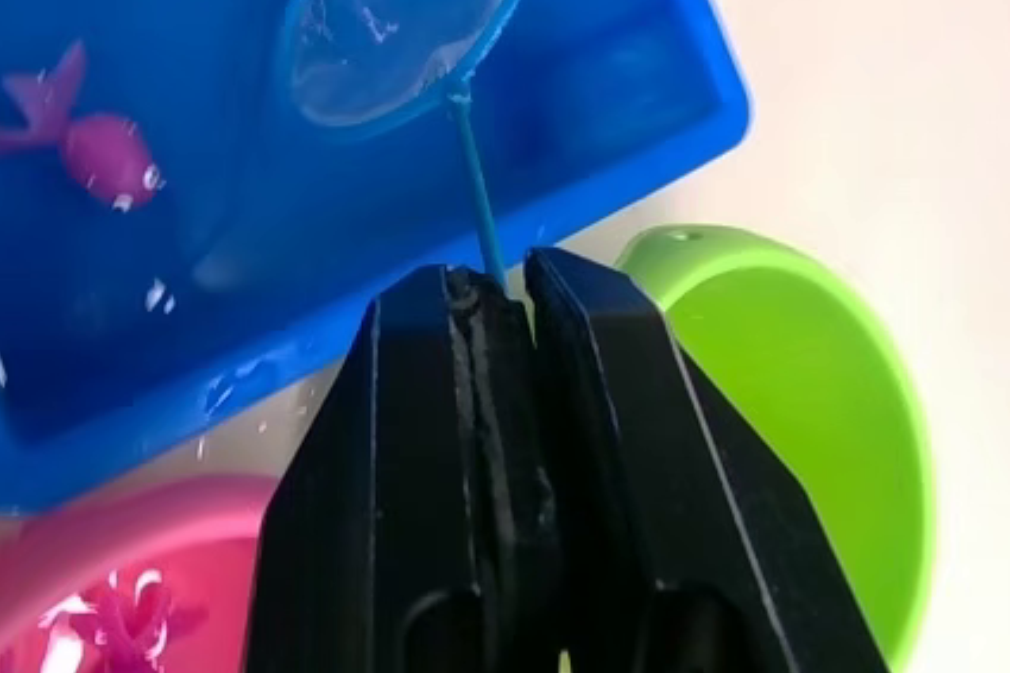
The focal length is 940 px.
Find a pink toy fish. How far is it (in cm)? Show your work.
Position in the image: (101, 146)
Edge pixels: (17, 75), (99, 198)
Span in the image = √((99 − 17)² + (198 − 75)²) = 148 px
Actual span ≈ 3.5 cm
Distance = focal length × actual span / span in the image = 940 × 3.5 / 148 = 22.2 cm
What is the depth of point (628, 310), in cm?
7.5
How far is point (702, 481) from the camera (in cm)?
6.2
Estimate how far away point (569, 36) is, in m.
0.281
